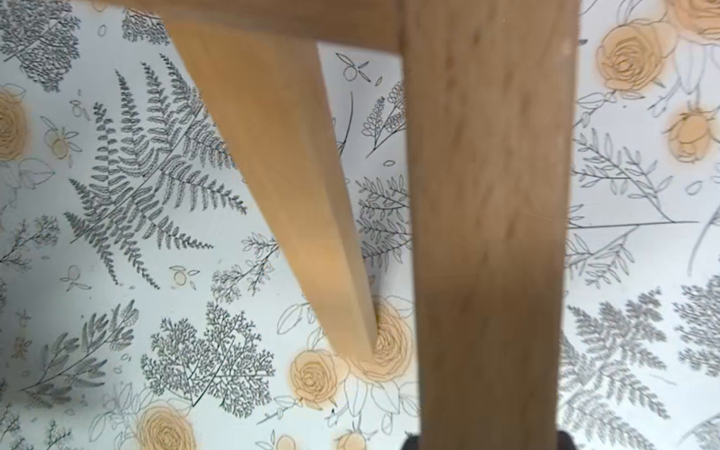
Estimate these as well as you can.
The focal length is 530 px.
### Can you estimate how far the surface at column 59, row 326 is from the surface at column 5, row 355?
49 mm.

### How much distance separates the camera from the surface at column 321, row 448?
303 mm.

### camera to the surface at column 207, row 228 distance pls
309 mm.

